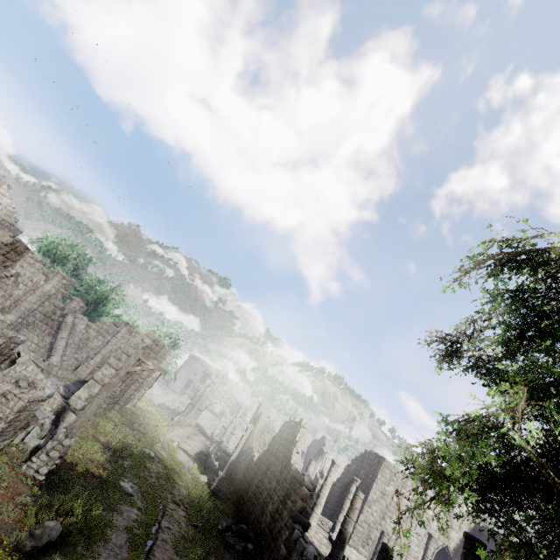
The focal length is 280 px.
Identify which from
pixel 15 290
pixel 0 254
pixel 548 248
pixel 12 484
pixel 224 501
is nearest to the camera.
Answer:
pixel 548 248

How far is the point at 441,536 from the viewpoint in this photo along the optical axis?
929 inches

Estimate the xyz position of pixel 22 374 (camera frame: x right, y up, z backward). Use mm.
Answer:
(-8980, -3278, -9758)

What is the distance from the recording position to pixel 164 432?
2520 centimetres

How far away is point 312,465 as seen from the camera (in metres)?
20.8

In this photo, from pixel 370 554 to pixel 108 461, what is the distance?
71.3 ft

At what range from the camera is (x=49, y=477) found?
9.46 meters

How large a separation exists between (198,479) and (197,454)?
22.2ft

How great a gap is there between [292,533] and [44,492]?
9.43 meters

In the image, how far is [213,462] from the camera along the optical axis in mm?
25188

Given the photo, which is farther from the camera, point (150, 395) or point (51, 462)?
point (150, 395)

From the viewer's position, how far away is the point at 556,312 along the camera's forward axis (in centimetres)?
463

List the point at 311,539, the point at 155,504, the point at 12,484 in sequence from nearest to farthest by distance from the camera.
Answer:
the point at 12,484 < the point at 155,504 < the point at 311,539

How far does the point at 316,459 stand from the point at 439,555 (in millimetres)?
15042

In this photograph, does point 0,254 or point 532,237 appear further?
point 0,254

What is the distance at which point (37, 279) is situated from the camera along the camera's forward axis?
22875mm

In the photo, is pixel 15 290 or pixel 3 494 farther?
pixel 15 290

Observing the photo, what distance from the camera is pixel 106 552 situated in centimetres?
793

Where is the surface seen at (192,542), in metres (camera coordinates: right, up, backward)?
(-3.54, -10.59, -11.27)

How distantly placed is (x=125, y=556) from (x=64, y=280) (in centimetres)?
2149

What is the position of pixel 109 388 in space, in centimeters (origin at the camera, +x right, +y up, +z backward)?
(-640, -409, -1052)

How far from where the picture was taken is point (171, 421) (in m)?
31.9

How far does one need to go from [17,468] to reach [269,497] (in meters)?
12.5
